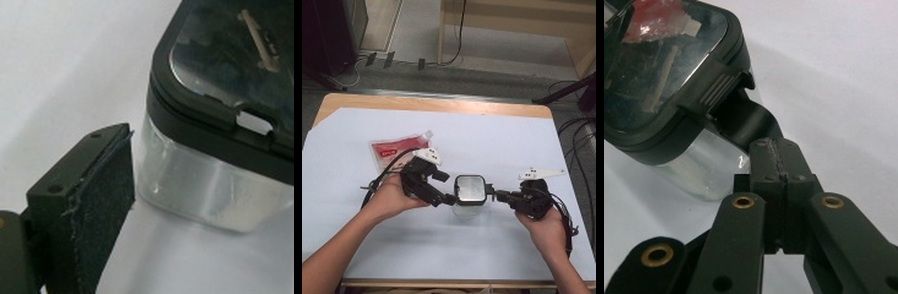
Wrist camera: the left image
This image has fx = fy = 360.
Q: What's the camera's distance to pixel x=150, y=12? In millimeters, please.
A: 242
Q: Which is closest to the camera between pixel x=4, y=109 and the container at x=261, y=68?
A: container at x=261, y=68
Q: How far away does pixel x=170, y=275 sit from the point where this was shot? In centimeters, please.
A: 16.5
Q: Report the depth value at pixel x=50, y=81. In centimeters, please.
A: 20.8
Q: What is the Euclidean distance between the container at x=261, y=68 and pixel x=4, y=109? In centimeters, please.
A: 13.7
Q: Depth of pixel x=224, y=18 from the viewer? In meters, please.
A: 0.123
